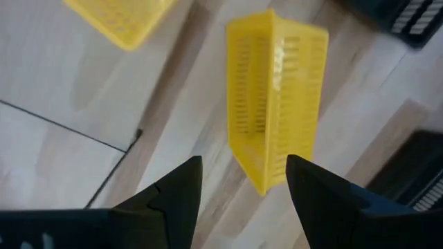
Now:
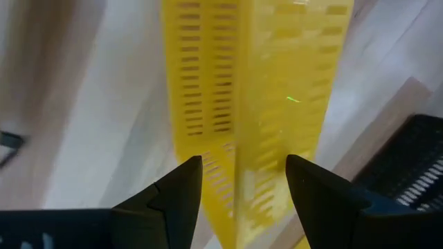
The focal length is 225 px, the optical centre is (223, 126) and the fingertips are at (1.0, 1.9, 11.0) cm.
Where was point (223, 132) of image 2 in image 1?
[261, 132]
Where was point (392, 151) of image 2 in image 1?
[401, 159]
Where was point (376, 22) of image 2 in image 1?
[371, 60]
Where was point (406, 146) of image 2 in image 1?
[412, 155]
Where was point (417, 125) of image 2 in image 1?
[421, 139]
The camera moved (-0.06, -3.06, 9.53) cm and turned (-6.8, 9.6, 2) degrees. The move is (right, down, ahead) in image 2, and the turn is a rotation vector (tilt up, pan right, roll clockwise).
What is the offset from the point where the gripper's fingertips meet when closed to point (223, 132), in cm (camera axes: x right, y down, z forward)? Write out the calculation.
In image 1: (261, 132)
Lens distortion: small
Corrected for the turn = (261, 132) rotated by (6.8, -9.6, -2) degrees = (223, 105)
Parallax in y = 105 - 132 = -27 px
Pixels from centre = 105 - 126 = -21 px
Depth = (focal length * move down - pixels from centre * move ahead) / parallax = (225 * (-3.06) - (-21) * 9.53) / (-27) = (-688.5 - (-200.13)) / (-27) = -488.37 / (-27) = 18.1 cm
Right of the camera = (x - centre x) * depth / focal length = (223 - 223) * 18.1 / 225 = 0.0 cm
Down from the camera = (y - centre y) * depth / focal length = (132 - 126) * 18.1 / 225 = 0.5 cm
From the fingertips = (right, down, depth) - fingertips = (0.0, 0.5, 18.1) - (1.0, 1.9, 11.0) = (-1.0, -1.4, 7.1) cm
Between the fingers? no
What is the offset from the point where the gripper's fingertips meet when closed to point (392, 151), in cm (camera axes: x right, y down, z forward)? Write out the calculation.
In image 1: (401, 159)
Lens distortion: small
Corrected for the turn = (401, 159) rotated by (6.8, -9.6, -2) degrees = (346, 125)
Parallax in x = 346 - 392 = -46 px
Pixels from centre = 346 - 223 = 123 px
Depth = (focal length * move right - pixels from centre * move ahead) / parallax = (225 * (-0.06) - 123 * 9.53) / (-46) = (-13.5 - 1172.19) / (-46) = -1185.69 / (-46) = 25.8 cm
Right of the camera ≈ 19.6 cm
Down from the camera ≈ 2.9 cm
From the fingertips = (right, down, depth) - fingertips = (19.6, 2.9, 25.8) - (1.0, 1.9, 11.0) = (18.6, 1.0, 14.8) cm
Between the fingers? no
